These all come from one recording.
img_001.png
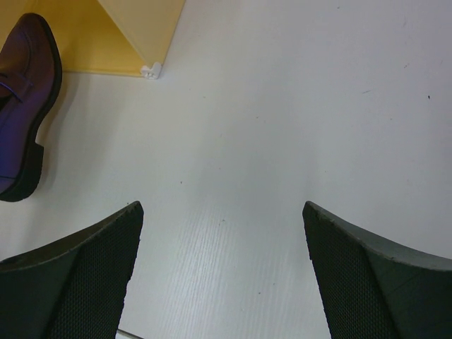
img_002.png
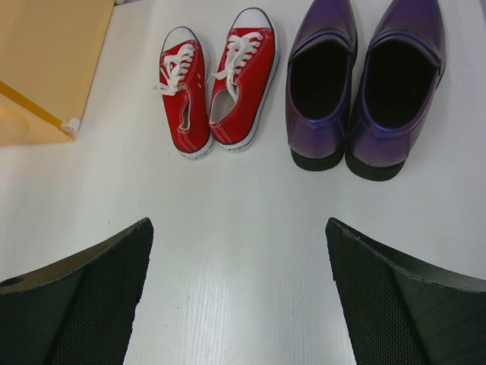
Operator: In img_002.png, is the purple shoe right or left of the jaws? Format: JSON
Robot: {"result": "right"}
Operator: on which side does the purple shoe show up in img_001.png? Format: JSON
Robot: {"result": "left"}
